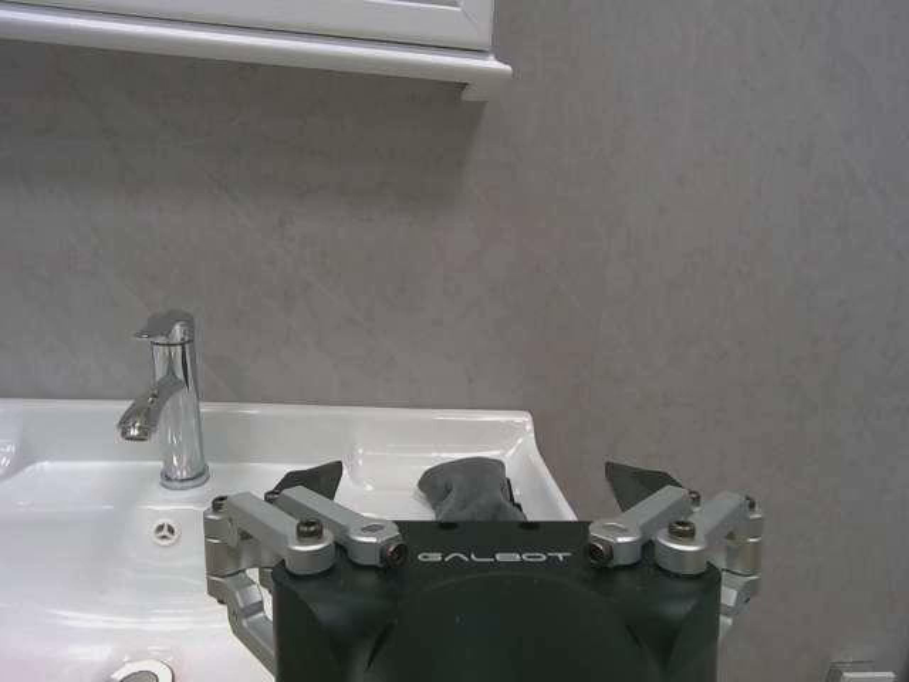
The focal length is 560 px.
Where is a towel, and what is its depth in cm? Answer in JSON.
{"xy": [462, 495], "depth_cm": 55.2}
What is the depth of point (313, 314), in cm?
65.5
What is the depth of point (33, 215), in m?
0.595
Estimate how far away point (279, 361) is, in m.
0.664
